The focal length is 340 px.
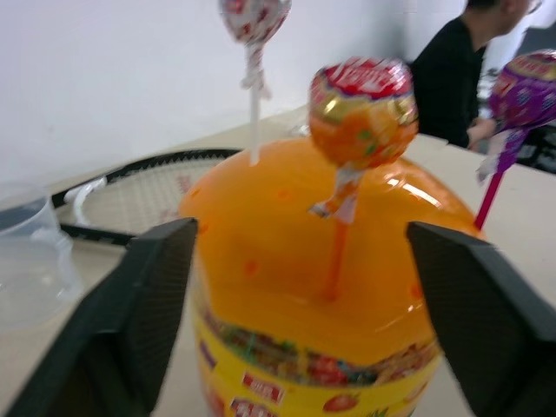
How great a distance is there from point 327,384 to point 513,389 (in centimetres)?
8.1

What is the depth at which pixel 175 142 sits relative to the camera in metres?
0.59

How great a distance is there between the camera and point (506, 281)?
6.8 centimetres

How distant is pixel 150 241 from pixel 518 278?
7.8 cm

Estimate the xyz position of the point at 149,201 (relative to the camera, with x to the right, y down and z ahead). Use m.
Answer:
(-0.174, -0.012, 0.463)

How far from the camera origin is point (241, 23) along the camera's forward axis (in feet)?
0.48

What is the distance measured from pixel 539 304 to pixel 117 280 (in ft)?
0.27

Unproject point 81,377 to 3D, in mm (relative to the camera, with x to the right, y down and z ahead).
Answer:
(-35, 30, 60)

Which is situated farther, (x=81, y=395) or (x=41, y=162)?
(x=41, y=162)

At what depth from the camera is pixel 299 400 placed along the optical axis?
0.14 metres

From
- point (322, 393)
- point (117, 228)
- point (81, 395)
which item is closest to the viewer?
point (81, 395)

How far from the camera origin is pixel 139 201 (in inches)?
18.03

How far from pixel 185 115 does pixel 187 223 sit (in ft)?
1.74

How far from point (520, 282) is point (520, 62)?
0.492 ft

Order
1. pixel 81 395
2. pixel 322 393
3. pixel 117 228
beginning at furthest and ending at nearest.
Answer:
pixel 117 228 → pixel 322 393 → pixel 81 395

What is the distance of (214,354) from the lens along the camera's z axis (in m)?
0.16

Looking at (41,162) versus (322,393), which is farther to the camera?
(41,162)

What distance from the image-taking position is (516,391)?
64 mm

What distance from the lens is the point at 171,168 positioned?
562 mm

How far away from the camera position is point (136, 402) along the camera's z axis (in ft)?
0.23

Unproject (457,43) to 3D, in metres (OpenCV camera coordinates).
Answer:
(0.507, -0.470, 0.957)

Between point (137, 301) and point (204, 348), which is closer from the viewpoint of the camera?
point (137, 301)
